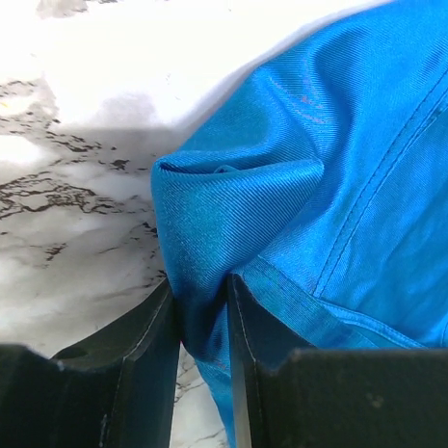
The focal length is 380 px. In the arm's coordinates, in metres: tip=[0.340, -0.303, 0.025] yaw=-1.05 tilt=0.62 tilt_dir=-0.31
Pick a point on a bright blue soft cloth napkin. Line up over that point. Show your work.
Bright blue soft cloth napkin: pixel (355, 182)
Where the gripper would land: (204, 283)
Gap right in the picture: about 0.082 m
Gap up in the picture: about 0.026 m
Picture right, in the arm's axes = (cos(yaw), sin(yaw)) = (cos(-1.05), sin(-1.05)) = (0.498, -0.867)
Picture up, in the arm's axes = (-sin(yaw), cos(yaw)) = (0.867, 0.498)
Move = gap right * picture right + gap up * picture up = 0.082 * (0.498, -0.867) + 0.026 * (0.867, 0.498) = (0.063, -0.058) m
Target = tip + move = (0.340, -0.303) + (0.063, -0.058) = (0.403, -0.361) m
Length of the move = sqrt(0.063^2 + (-0.058)^2) = 0.086 m
Already lined up (within 0.02 m)? 0.086 >= 0.02, so no
